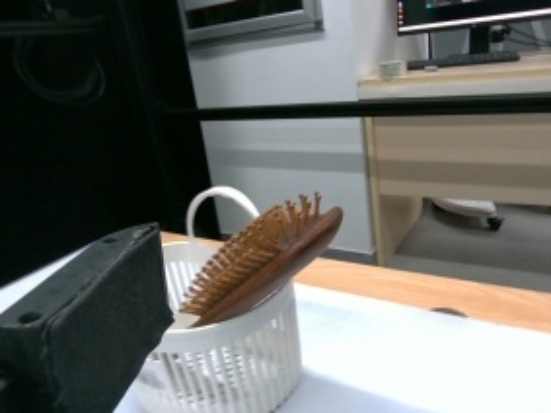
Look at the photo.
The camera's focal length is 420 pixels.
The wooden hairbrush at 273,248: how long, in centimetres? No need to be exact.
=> About 11 cm
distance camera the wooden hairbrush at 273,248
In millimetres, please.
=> About 246 mm
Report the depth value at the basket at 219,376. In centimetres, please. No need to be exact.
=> About 29 cm
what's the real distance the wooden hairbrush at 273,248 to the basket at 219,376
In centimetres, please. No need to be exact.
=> About 11 cm
